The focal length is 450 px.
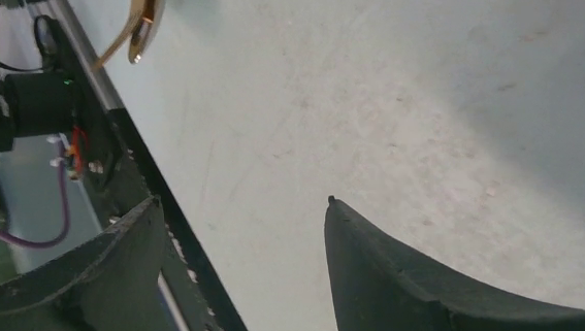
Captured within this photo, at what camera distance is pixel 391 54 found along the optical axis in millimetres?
191

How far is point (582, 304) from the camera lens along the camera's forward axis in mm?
158

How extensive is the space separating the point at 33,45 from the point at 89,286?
1.861 ft

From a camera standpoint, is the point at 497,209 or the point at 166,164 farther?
the point at 166,164

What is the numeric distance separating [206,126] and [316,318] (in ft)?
0.455

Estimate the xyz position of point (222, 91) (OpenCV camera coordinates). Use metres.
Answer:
(-0.045, -0.047, 0.277)

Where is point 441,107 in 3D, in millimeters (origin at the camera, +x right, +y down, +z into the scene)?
(58, -23, 181)

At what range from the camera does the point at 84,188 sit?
46.9 centimetres

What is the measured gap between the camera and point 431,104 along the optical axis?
183 mm

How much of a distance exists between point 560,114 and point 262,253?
6.92 inches

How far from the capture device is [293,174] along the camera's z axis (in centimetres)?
24.4

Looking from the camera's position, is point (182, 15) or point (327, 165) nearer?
point (327, 165)

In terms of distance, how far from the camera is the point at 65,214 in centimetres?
52.1

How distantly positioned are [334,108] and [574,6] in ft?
0.331

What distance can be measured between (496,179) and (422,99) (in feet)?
0.137

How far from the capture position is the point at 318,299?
246mm

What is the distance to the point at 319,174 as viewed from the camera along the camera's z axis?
0.231 meters

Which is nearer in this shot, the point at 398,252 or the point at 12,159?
the point at 398,252

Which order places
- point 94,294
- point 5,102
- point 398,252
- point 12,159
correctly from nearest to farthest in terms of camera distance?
point 94,294, point 398,252, point 5,102, point 12,159

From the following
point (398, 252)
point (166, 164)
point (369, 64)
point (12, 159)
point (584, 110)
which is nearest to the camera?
point (398, 252)

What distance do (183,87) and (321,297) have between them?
168 mm

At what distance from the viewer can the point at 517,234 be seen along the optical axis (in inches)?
6.65

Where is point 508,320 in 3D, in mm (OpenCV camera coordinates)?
(23, 16, 49)
